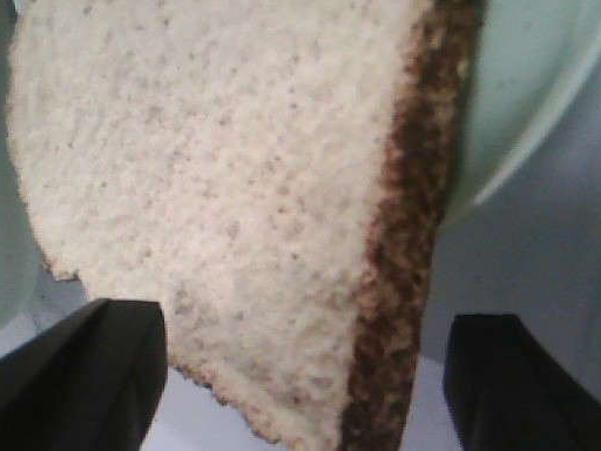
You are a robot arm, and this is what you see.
Q1. please estimate depth for the surface at (488, 341)
1. 10.1 cm 2. 19.9 cm 3. 77.9 cm 4. 39.4 cm
A1. 1

Q2. Determine the distance from the surface at (260, 39) to the surface at (433, 152).
1. 0.7 cm 2. 1.4 cm 3. 4.5 cm 4. 2.5 cm
A2. 3

Q3. Between the surface at (433, 152) and the surface at (497, 293), what's closest to the camera?
1. the surface at (433, 152) 2. the surface at (497, 293)
A3. 1

Q4. Please tell me the depth of the surface at (260, 39) as seen from the camera.
1. 5.4 cm 2. 11.7 cm 3. 25.4 cm 4. 55.0 cm
A4. 2

Q5. Can you tell how far the surface at (580, 53) is from the camera?
1. 2.2 cm 2. 9.7 cm 3. 20.3 cm 4. 4.7 cm
A5. 2

Q6. What's the distance from my viewpoint to the surface at (277, 404)?
1. 85.8 cm 2. 44.5 cm 3. 11.9 cm 4. 23.0 cm
A6. 3

